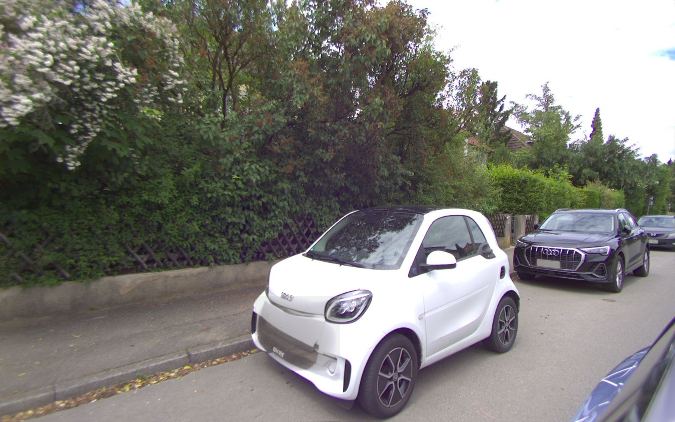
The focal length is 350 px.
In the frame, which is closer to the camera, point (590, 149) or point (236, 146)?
point (236, 146)

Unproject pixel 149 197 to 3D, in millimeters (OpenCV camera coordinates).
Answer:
(-2486, -129, 4722)

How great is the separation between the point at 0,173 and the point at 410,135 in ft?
21.7

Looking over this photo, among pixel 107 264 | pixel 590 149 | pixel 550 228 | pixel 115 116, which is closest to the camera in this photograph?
pixel 115 116

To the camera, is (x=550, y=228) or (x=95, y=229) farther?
(x=550, y=228)

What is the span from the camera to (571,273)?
21.7 ft

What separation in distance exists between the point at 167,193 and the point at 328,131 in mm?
2900

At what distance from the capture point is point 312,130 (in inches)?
220

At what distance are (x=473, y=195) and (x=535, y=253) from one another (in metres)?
5.33

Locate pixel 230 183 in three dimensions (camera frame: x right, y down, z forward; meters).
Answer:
(-1.56, -0.35, 5.29)

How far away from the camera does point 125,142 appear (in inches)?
178

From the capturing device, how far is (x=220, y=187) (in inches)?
214

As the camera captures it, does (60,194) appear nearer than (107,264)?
Yes

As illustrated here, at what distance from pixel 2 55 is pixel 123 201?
248 cm

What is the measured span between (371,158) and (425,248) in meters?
2.96

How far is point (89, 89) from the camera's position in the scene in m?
3.57

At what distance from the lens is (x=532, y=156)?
1083 inches

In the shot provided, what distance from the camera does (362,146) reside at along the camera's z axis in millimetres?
7007

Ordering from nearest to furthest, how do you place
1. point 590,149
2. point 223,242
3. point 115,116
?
point 115,116
point 223,242
point 590,149

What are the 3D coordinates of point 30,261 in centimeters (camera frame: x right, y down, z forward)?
(-353, 61, 407)

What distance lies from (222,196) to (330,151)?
2.12 metres

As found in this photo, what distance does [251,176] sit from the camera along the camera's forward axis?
5.36m

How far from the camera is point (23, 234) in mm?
4025
